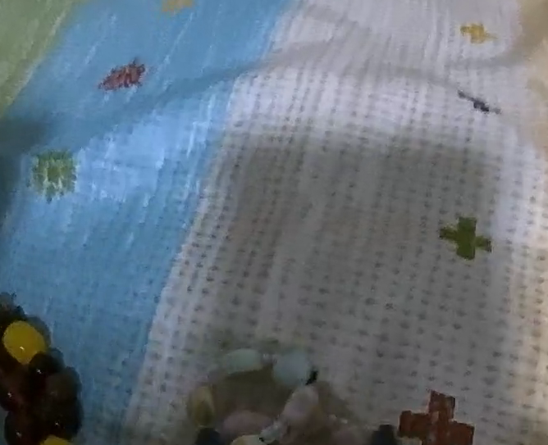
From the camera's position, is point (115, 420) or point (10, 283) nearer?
point (115, 420)

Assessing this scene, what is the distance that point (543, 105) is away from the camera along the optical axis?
17.1 centimetres

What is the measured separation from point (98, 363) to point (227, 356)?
4.0 centimetres

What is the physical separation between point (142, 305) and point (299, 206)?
56 millimetres

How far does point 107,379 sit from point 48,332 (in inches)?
1.10

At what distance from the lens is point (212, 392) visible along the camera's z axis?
0.415 ft

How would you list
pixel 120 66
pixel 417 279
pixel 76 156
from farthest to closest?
pixel 120 66 > pixel 76 156 > pixel 417 279

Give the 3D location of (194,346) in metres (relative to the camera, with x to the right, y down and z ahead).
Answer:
(-0.023, 0.034, 0.137)

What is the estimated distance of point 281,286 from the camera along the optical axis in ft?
0.470

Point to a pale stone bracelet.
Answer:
(280, 435)

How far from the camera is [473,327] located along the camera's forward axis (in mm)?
130

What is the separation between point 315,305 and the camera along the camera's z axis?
139mm

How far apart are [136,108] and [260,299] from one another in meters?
0.096

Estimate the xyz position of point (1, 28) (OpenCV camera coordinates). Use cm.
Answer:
(-15.6, -12.0, 24.8)

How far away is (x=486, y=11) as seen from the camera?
0.211 meters

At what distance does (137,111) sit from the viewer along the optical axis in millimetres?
189

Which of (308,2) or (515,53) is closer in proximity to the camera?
(515,53)

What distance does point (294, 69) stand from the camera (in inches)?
7.45
